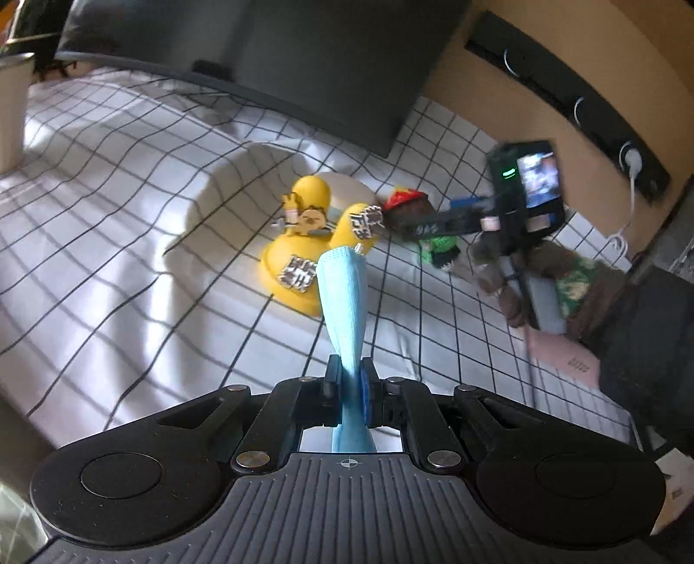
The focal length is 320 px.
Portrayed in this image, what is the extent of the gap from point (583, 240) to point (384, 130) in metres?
0.41

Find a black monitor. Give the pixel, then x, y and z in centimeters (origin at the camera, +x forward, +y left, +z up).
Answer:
(282, 57), at (34.6, 8.9, 30.7)

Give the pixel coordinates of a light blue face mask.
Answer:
(343, 300)

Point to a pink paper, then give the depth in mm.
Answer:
(564, 360), 368 mm

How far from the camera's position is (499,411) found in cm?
7.9

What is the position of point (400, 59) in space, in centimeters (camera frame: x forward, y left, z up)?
(33.4, -6.5, 28.8)

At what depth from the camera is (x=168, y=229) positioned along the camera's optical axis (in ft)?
0.81

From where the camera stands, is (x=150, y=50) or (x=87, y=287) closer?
(x=87, y=287)

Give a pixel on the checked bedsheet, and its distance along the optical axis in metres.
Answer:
(130, 226), 0.238 metres

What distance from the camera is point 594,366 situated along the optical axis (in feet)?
1.20

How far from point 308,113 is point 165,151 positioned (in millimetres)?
197

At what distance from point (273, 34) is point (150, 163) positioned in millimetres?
242

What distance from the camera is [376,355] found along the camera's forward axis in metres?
0.26

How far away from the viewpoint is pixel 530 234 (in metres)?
0.23

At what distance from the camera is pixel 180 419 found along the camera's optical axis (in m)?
0.07

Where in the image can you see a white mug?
[13, 109]

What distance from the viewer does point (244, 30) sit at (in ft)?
1.07

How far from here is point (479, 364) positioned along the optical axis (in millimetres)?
317

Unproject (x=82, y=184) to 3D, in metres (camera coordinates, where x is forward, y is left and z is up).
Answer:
(0.235, 0.274, 0.105)

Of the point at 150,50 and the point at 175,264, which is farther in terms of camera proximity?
the point at 150,50

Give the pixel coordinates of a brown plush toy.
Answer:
(564,282)

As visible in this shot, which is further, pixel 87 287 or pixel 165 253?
pixel 165 253

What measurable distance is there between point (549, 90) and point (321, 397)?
57.5cm
